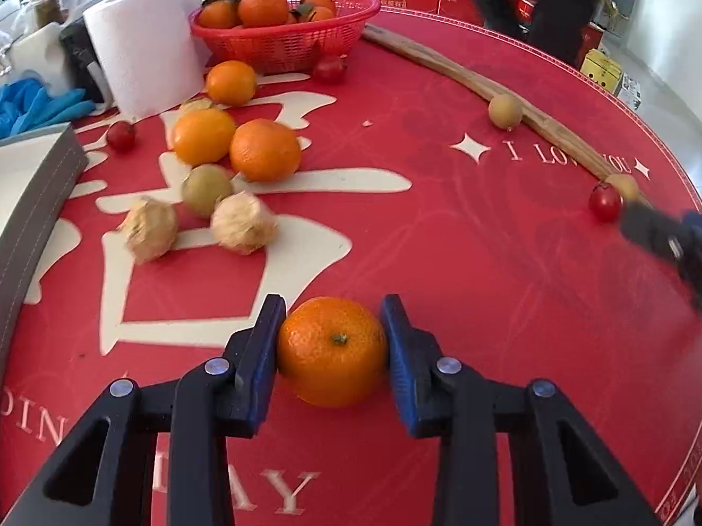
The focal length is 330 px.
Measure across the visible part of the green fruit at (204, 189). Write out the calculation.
Physical span ≈ 2.6 cm
Endpoints: (187, 208), (225, 168)
Span in pixels = √((225 - 187)² + (208 - 168)²) = 55 px
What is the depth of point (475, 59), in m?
0.28
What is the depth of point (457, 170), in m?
0.18
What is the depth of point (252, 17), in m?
0.21
